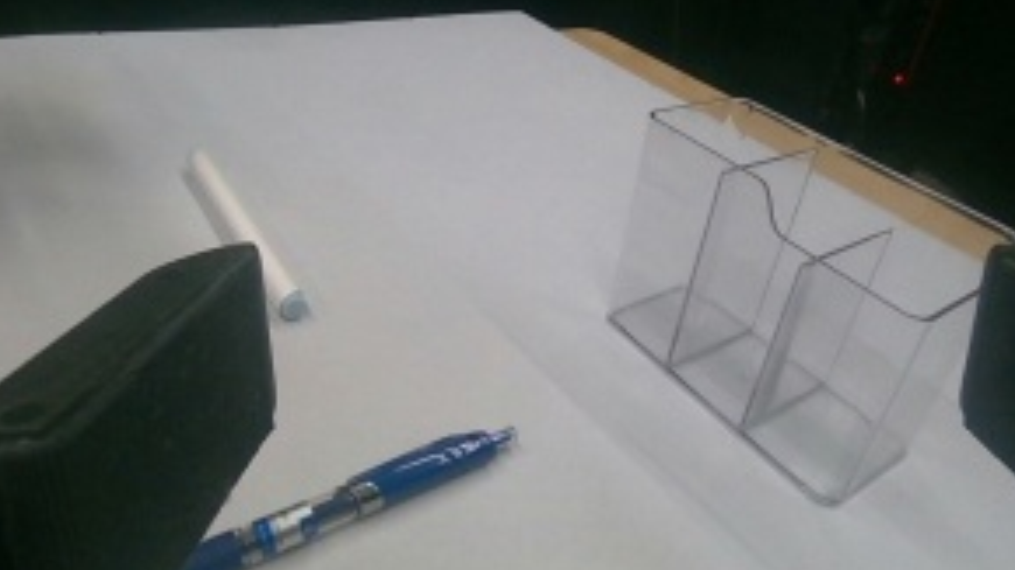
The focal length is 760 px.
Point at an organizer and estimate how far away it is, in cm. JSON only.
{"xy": [799, 267], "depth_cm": 25.2}
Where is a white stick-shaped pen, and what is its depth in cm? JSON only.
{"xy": [232, 225], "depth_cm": 35.4}
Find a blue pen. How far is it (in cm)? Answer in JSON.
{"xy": [414, 473], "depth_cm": 24.7}
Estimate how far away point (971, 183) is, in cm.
187.6
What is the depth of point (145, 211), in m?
0.370
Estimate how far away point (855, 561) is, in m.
0.251
